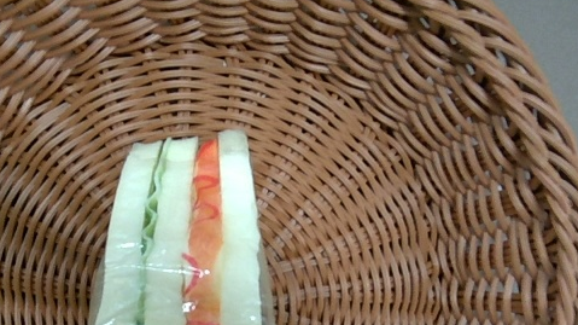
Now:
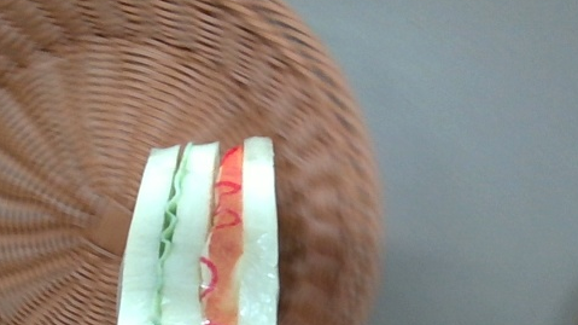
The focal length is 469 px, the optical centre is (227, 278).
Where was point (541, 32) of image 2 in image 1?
out of view
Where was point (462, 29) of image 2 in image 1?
out of view
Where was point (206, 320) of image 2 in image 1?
moved
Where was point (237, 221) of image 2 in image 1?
moved
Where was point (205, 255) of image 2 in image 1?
moved
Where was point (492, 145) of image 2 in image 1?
out of view
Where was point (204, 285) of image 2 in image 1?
moved
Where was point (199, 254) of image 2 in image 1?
moved
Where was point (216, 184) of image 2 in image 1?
moved
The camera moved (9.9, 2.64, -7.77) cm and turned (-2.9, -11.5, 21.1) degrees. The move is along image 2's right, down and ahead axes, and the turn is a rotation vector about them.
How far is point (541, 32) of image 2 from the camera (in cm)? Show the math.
Same point in image 1: out of view, so can't triangulate
Depth by eye ≈ 25.2 cm
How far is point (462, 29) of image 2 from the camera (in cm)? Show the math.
Same point in image 1: out of view, so can't triangulate
Depth by eye ≈ 25.5 cm
